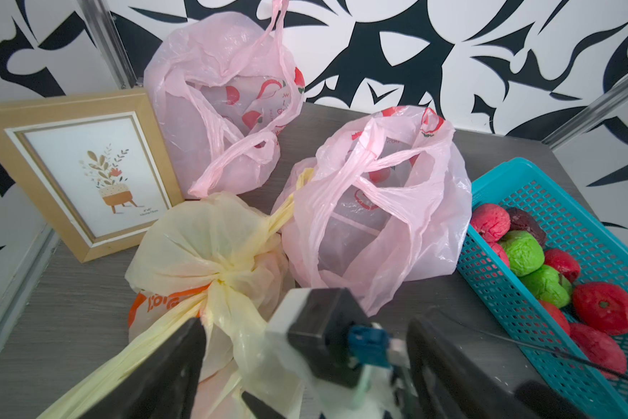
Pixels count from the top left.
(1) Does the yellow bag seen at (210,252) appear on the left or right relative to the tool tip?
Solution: Left.
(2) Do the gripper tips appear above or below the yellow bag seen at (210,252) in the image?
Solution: Below.
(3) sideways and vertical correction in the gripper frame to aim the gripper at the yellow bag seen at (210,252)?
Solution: Left by 0.09 m; down by 0.07 m.
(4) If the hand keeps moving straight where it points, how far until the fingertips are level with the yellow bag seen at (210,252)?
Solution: Roughly 0.13 m.
